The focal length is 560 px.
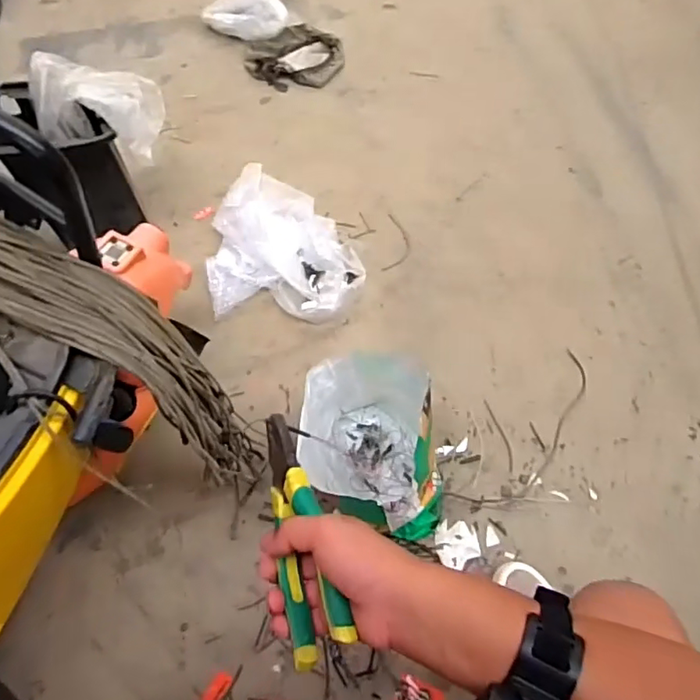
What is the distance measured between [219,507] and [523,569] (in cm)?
50.6

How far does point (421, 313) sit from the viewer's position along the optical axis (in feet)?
3.800

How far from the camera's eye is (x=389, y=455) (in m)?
0.992

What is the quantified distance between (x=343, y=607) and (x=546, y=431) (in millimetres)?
734

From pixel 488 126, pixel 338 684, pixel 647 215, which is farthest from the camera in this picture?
pixel 488 126

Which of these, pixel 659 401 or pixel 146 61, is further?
pixel 146 61

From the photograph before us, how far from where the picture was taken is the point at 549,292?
1.172 meters

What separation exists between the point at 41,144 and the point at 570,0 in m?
1.944

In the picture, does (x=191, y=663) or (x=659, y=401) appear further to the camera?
(x=659, y=401)

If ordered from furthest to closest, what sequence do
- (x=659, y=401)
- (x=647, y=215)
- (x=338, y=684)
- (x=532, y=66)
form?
(x=532, y=66) > (x=647, y=215) > (x=659, y=401) > (x=338, y=684)

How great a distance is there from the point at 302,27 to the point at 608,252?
3.841ft

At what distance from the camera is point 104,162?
1.104 metres

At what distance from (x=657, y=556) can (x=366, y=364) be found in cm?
55.6

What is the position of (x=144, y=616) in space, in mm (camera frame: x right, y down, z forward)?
(-323, 418, 878)

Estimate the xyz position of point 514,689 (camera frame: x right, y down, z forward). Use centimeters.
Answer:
(9.8, 20.2, 33.3)

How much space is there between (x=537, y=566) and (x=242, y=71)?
1.535 meters

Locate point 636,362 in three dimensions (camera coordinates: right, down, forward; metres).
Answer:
(0.555, 0.023, 1.085)

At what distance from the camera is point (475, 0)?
5.951 feet

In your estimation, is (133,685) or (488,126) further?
(488,126)

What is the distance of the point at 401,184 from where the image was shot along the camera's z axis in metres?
1.385

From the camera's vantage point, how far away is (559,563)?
904mm

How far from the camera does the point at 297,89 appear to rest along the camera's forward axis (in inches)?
63.48

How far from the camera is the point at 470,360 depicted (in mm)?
1102
